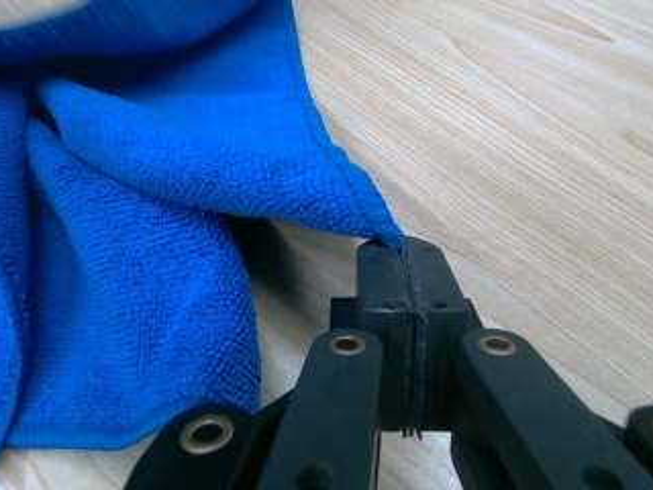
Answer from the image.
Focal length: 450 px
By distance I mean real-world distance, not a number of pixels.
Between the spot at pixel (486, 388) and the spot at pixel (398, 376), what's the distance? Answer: 0.8 inches
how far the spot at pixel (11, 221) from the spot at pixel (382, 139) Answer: 5.2 inches
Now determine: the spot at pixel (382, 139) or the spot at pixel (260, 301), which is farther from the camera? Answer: the spot at pixel (382, 139)
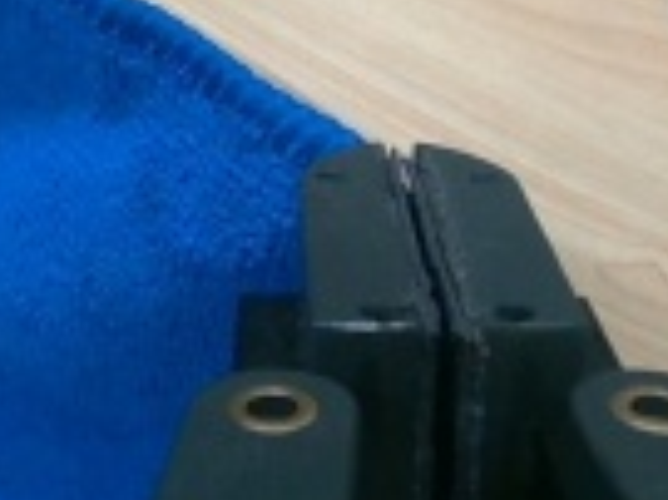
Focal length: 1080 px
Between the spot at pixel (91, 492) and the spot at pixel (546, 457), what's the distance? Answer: 5.0 inches
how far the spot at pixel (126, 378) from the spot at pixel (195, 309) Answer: 1.0 inches
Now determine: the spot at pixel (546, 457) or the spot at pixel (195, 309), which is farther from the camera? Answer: the spot at pixel (195, 309)
